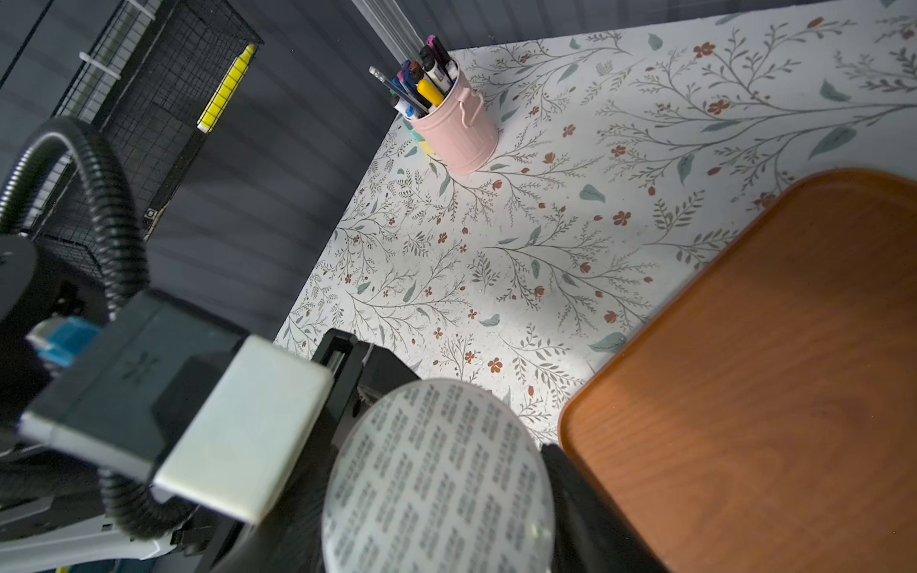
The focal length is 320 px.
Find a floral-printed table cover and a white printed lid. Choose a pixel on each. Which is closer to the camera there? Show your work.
Floral-printed table cover: pixel (504, 271), depth: about 40.0 cm
White printed lid: pixel (437, 498), depth: about 6.8 cm
Comparison: 6.8 < 40.0
Answer: white printed lid
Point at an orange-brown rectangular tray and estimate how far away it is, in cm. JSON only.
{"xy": [740, 432], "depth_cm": 23.3}
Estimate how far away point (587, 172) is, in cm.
37.9
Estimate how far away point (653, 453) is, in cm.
25.8
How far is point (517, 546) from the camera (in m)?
0.064
